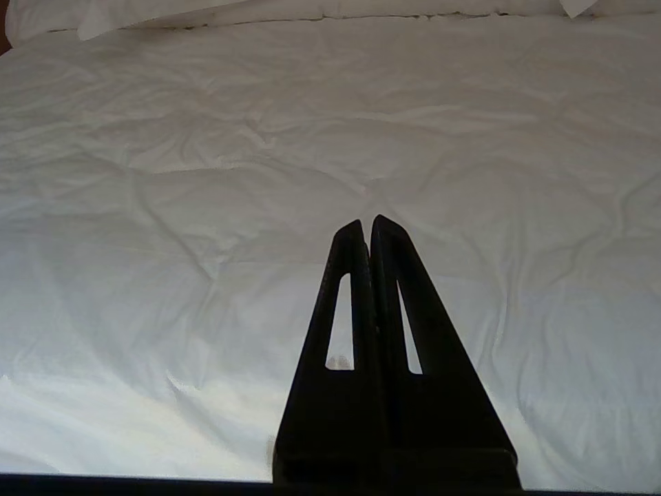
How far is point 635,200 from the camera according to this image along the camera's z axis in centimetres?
53.5

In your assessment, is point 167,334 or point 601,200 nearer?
point 167,334

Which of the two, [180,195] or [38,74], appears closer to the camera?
[180,195]

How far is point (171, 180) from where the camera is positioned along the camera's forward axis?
1.938ft

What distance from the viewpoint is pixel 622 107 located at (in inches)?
28.10

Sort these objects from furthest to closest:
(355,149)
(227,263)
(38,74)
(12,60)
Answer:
(12,60) → (38,74) → (355,149) → (227,263)

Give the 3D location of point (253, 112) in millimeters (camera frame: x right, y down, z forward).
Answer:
(-126, -222, 733)

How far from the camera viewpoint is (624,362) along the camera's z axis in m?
0.391

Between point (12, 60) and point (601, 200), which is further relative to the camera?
point (12, 60)

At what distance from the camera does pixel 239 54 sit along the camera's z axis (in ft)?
3.023

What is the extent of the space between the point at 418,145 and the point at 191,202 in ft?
1.064

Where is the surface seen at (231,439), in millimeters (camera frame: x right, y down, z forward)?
(-88, 170, 392)

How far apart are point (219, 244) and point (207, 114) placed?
1.083ft

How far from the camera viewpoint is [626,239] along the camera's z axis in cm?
48.5

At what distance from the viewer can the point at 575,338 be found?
1.327 ft

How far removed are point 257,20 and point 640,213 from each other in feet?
2.930

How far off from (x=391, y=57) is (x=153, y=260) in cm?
65.2

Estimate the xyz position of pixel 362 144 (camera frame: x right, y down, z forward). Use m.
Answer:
(0.046, -0.150, 0.648)

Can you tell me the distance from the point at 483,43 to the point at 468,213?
59.0 centimetres

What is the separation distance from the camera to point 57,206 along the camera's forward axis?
1.814 ft

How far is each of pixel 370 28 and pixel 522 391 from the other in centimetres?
88.5

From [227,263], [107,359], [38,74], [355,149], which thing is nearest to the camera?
[107,359]

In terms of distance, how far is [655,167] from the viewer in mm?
583
